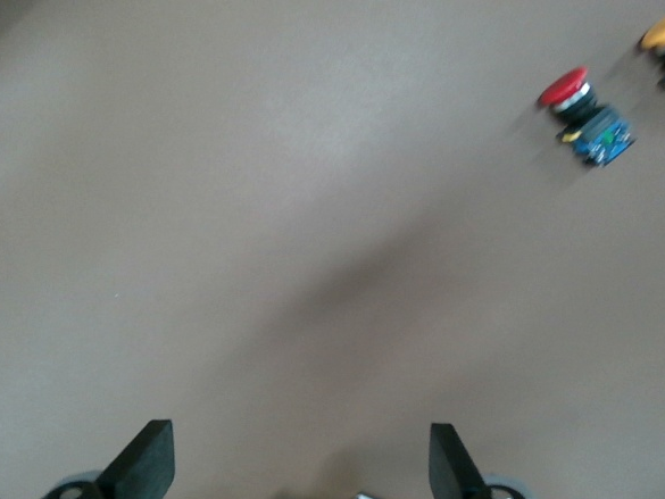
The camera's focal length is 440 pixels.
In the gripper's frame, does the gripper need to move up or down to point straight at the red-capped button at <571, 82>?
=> up
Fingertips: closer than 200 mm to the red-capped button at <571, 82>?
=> no
